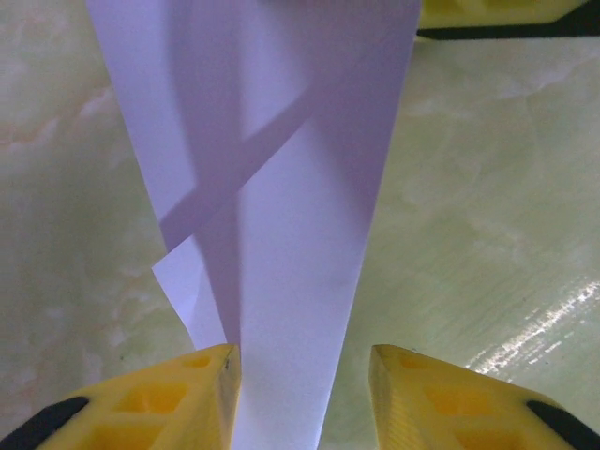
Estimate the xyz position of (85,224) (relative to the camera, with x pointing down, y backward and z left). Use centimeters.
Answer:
(0.0, -12.7, 7.5)

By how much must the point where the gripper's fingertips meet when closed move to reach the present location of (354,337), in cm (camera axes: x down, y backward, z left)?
(0.5, -1.8, -1.6)

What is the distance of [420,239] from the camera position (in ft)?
0.37

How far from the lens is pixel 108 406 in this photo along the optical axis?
63 mm

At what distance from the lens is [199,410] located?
63mm

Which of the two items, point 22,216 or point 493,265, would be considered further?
point 22,216

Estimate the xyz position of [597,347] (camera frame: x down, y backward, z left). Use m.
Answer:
(0.035, -0.105, -0.086)

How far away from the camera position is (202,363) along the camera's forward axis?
80mm

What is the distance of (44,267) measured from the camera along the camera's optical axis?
0.420 feet

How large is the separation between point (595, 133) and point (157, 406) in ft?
0.45

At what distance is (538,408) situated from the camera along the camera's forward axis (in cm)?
6.2

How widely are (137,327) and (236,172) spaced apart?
61 millimetres

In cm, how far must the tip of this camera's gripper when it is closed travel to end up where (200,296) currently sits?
4.2

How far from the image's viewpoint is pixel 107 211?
0.13 meters

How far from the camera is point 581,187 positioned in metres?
0.11

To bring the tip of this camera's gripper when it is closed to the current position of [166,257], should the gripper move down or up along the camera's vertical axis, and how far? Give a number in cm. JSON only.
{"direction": "up", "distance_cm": 1.9}

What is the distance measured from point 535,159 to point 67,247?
0.511ft

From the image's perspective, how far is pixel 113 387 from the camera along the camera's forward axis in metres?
0.07

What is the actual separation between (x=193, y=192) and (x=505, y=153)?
0.328ft

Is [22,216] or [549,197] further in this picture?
[22,216]

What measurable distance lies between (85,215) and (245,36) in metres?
0.08

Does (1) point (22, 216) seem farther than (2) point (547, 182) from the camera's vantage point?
Yes

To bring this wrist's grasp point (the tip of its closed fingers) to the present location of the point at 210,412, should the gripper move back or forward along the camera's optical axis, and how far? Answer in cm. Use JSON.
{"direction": "back", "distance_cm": 2.6}

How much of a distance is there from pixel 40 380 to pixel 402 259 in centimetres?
12.8

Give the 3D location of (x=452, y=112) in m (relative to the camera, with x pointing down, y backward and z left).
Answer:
(-0.035, -0.115, -0.048)
